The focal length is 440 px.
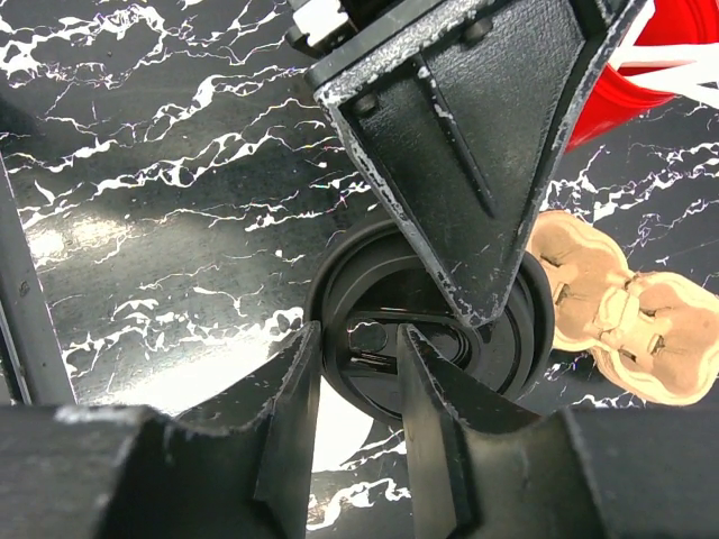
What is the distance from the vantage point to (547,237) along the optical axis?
381 millimetres

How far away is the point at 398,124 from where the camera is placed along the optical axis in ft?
0.351

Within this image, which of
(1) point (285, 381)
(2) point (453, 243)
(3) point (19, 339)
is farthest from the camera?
(3) point (19, 339)

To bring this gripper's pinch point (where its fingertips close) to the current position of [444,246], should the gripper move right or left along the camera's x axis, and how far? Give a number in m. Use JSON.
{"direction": "right", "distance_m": 0.024}

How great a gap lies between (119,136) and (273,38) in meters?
0.164

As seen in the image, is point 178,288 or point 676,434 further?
point 178,288

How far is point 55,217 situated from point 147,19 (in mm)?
192

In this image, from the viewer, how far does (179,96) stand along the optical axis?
388 mm

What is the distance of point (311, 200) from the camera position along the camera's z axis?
0.402 m

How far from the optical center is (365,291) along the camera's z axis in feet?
0.493

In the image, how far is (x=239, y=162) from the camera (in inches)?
15.50

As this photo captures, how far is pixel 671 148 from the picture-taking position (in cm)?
46.4

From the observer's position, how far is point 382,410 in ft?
0.560

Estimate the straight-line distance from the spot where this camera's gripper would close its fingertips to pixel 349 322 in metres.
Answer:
0.005

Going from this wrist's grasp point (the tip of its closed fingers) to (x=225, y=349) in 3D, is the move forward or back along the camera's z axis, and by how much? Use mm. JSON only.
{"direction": "forward", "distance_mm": 234}

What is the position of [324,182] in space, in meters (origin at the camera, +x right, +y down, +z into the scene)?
(-0.037, -0.084, 0.404)

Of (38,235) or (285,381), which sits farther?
(38,235)

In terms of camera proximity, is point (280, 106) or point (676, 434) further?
point (280, 106)

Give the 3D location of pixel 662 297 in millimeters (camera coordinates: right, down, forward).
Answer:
(266, 20, 388)

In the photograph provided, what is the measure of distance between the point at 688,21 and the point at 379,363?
0.347m

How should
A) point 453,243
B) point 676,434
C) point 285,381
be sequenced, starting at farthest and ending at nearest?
point 453,243 → point 285,381 → point 676,434

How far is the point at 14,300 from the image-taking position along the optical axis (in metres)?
0.363

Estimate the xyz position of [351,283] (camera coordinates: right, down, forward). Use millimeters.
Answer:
(-4, 3, 146)

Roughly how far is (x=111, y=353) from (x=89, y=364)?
0.020m

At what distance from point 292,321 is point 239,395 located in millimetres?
311

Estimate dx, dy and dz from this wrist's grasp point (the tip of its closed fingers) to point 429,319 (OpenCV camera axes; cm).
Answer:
(2.5, -0.4, 0.4)

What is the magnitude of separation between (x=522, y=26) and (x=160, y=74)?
15.00 inches
